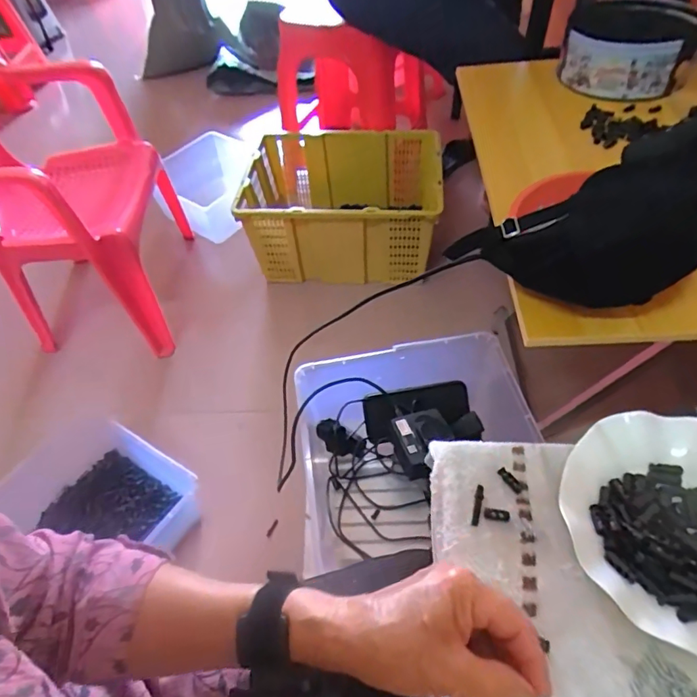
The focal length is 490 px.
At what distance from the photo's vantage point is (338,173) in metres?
1.446

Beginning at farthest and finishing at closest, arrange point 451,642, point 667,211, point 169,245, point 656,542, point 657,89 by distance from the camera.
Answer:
point 169,245
point 657,89
point 667,211
point 656,542
point 451,642

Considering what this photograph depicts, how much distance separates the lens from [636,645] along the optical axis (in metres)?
0.349

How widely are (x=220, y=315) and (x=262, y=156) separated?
44.9 cm

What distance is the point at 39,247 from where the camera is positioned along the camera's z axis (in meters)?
0.979

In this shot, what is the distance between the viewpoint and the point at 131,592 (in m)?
0.329

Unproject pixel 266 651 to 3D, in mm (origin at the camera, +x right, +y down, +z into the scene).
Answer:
(-52, 192, 311)

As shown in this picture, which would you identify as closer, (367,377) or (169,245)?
(367,377)

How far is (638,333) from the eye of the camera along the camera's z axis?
482mm

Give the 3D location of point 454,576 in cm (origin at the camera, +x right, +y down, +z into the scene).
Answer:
(6.5, 14.0, 30.2)

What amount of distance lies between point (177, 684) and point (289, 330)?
101.3 centimetres

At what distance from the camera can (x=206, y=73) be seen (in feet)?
6.730

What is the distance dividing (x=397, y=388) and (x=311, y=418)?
14.5 cm

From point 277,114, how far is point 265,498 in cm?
175.0

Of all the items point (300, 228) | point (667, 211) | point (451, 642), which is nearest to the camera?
point (451, 642)

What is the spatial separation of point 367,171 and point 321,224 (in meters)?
0.375

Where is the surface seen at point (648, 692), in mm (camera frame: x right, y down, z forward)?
(203, 232, 333)

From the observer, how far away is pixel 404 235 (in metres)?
1.155

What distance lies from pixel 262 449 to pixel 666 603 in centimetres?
79.1

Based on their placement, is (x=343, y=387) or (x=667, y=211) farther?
(x=343, y=387)

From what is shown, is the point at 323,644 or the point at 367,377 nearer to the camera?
the point at 323,644

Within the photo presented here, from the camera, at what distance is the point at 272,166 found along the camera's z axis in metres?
1.378

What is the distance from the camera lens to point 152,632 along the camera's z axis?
1.052 feet
